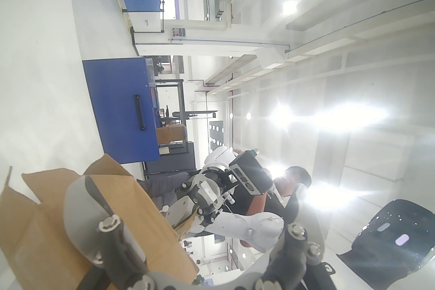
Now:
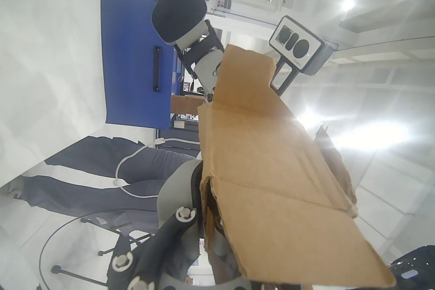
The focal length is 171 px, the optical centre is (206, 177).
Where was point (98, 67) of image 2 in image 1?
[93, 123]
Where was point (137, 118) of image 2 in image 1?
[130, 156]
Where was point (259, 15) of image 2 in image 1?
[213, 36]
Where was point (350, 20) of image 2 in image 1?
[294, 22]
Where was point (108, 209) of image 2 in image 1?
hidden
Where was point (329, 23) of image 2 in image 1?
[277, 29]
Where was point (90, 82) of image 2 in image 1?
[90, 137]
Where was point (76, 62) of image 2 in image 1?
[78, 125]
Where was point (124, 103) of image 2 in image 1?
[117, 146]
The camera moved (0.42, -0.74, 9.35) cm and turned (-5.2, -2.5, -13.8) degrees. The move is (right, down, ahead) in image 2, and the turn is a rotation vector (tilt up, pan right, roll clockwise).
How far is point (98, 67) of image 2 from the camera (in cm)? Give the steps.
Match in image 1: (93, 123)
Lens distortion: too large to triangulate
Depth by eye ≈ 44.4 cm
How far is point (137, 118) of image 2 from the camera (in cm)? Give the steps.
Match in image 1: (130, 156)
Lens distortion: small
Without the rotation = (130, 156) rotated by (5.2, 2.5, 13.8) degrees = (146, 124)
Disparity in x = 146 - 137 = 9 px, too small to triangulate
Depth by eye ≈ 63.9 cm
